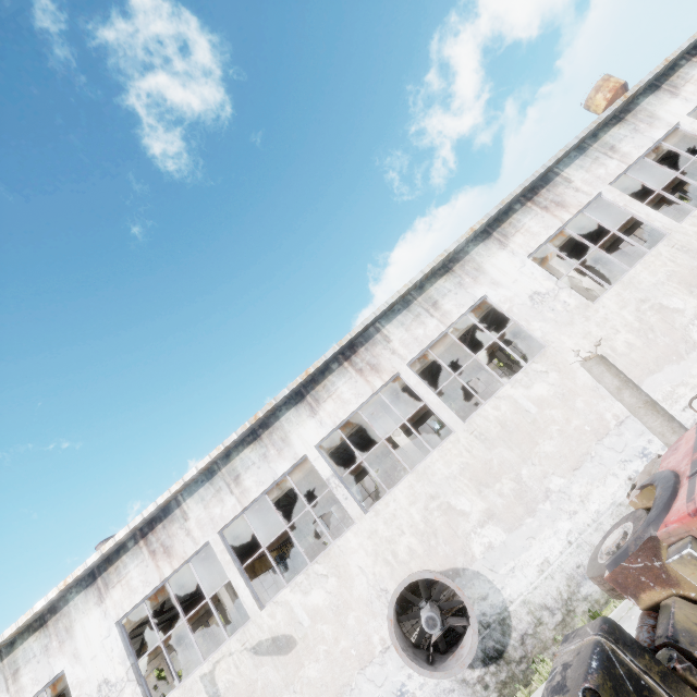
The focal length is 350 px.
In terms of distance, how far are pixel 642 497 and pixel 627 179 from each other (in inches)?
644

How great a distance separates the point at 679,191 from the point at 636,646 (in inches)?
1656

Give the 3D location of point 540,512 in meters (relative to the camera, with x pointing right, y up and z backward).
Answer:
(5.31, -4.53, -9.63)

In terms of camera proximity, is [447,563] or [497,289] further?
[497,289]

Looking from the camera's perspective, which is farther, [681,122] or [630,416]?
[681,122]

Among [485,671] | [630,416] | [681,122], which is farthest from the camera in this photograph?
[681,122]

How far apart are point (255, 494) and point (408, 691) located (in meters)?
6.55

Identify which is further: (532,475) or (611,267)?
(611,267)

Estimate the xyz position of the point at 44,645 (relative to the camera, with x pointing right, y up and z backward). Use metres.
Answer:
(-9.70, -9.46, -11.11)

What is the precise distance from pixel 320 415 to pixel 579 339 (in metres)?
8.64

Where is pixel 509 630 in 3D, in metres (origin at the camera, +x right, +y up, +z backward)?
(4.12, -7.21, -8.93)

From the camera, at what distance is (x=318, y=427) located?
1168 centimetres

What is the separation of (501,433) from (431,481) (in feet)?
8.35

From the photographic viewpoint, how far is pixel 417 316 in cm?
1230

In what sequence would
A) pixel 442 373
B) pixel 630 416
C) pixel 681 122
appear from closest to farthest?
pixel 630 416
pixel 681 122
pixel 442 373

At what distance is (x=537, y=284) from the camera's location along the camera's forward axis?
11812mm

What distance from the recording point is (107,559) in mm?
11625

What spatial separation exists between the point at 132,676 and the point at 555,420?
1464 centimetres

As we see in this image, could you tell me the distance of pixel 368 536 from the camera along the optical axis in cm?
1029

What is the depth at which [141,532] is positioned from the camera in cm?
1170

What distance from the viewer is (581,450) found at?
32.6 ft

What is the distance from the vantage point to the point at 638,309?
35.7ft

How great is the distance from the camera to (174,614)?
27.4 m
